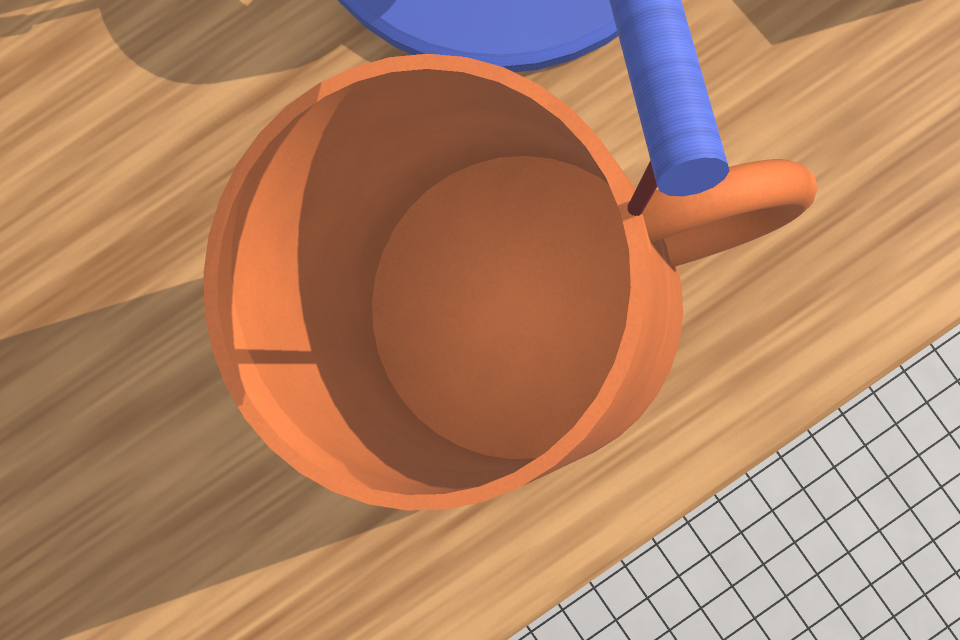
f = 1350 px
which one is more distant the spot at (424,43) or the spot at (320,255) The spot at (424,43).
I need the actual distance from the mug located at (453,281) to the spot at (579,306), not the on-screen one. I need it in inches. About 1.4 inches.
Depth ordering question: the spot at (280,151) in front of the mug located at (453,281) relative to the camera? Yep.
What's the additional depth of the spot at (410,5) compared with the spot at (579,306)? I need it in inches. About 2.2 inches.
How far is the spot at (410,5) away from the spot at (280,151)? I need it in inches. About 6.3 inches.
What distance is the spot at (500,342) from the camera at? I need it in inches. About 14.6 inches.
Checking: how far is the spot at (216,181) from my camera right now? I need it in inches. About 17.1 inches.
